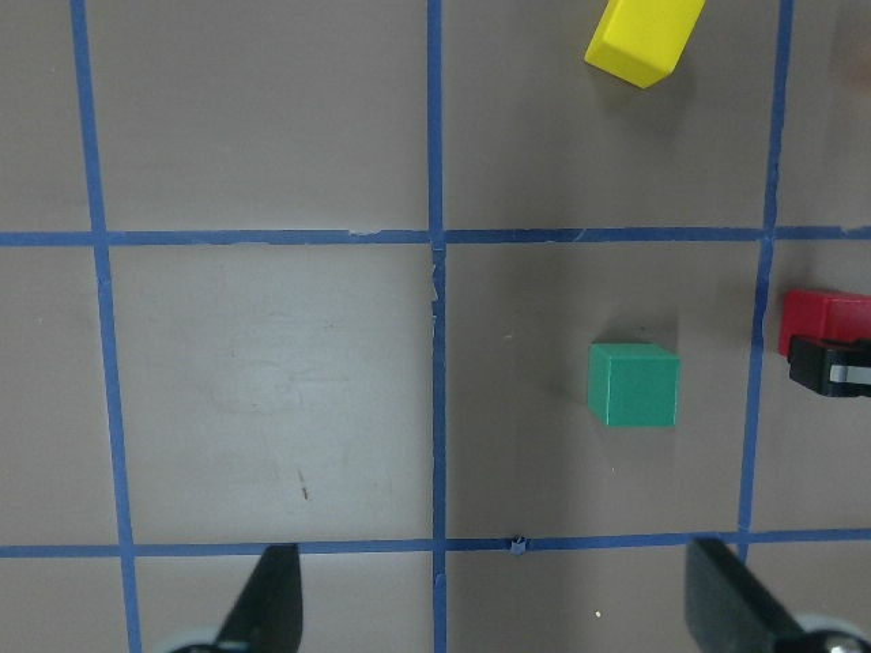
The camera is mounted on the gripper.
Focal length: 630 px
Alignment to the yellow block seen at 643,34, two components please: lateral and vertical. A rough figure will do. The lateral and vertical move bringing the gripper in line with the yellow block seen at 643,34 is 11 cm right and 21 cm up.
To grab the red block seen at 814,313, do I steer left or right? To center on the red block seen at 814,313, the arm must translate right.
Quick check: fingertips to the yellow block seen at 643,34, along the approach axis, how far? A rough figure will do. Along where the gripper points, the separation between its tips and the yellow block seen at 643,34 is 25 cm.
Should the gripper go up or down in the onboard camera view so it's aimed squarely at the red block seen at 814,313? Judging by the wrist camera, the tool tip reaches alignment with the red block seen at 814,313 by moving up.
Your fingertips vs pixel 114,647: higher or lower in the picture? In the picture, the fingertips appear higher than pixel 114,647.
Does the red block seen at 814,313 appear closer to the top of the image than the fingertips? Yes.
